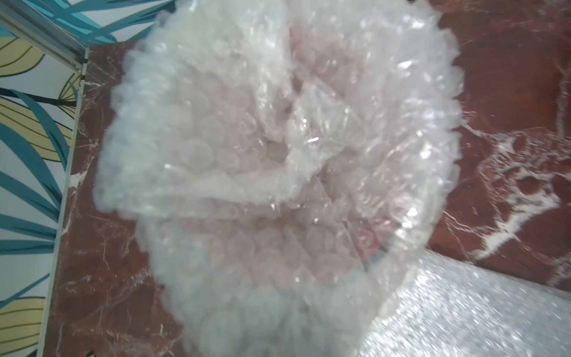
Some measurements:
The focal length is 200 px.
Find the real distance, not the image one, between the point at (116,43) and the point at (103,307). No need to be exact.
0.37 metres
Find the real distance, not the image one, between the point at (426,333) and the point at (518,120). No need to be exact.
0.26 metres
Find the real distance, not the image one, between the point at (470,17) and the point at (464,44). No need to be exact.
0.04 metres
